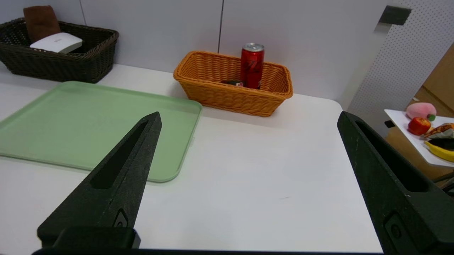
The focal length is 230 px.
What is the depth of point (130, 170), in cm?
8.7
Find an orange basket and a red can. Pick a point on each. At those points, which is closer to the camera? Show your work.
Orange basket: at (205, 68), depth ≈ 69.3 cm
Red can: at (253, 52), depth ≈ 53.7 cm
Comparison: 53.7 < 69.3
Closer: red can
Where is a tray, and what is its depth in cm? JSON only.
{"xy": [65, 130], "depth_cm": 47.3}
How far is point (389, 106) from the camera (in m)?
1.512
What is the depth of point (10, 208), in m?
0.334
